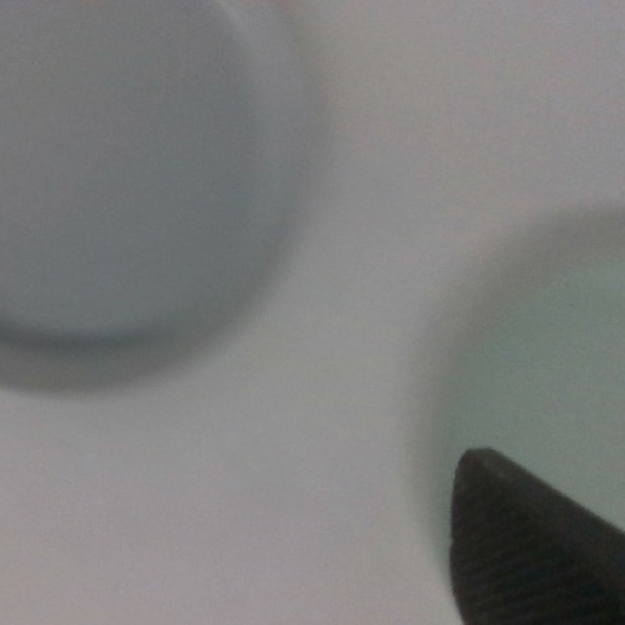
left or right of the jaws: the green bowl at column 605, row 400 right
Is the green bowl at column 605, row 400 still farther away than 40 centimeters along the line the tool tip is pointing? no
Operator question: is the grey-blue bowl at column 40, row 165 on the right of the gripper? no
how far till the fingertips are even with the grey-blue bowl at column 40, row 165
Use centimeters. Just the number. 18.8
